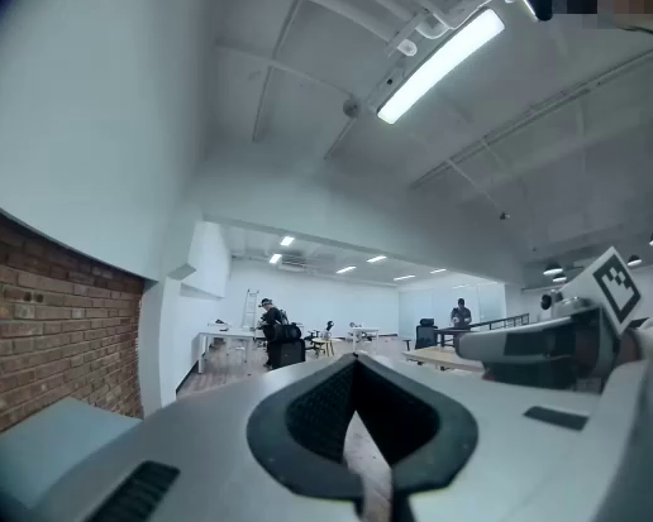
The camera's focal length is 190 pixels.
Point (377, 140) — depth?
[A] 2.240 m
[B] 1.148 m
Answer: A
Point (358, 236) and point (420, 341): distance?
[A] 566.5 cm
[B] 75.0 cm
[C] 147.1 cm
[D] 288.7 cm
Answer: D
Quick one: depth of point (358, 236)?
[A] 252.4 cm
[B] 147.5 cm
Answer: A
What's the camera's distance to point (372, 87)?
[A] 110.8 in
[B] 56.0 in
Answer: B
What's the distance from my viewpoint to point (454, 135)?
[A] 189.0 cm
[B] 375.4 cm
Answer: A
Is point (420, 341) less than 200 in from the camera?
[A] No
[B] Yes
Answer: B
